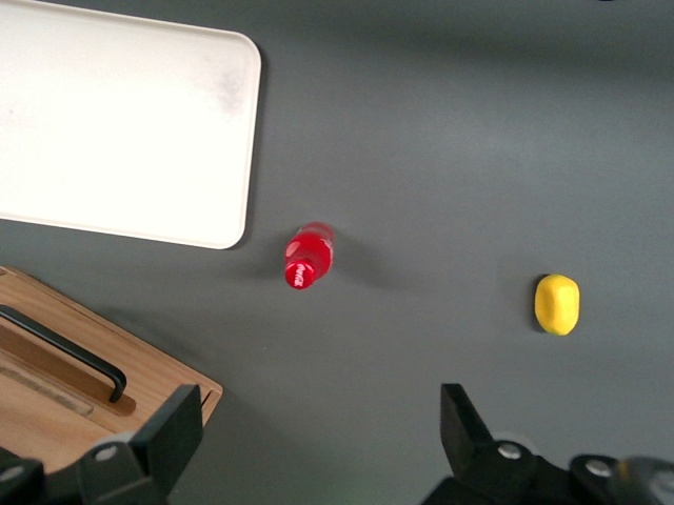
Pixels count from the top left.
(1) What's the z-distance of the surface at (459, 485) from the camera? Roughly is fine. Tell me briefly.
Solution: Somewhere near 77 mm.
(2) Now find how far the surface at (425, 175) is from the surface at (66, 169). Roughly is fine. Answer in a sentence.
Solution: It's about 467 mm.
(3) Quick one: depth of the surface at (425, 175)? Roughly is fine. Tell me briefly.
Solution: About 527 mm.
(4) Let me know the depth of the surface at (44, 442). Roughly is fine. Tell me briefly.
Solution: Estimated at 362 mm.
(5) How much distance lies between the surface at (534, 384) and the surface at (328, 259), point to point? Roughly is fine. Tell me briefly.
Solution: Estimated: 385 mm.
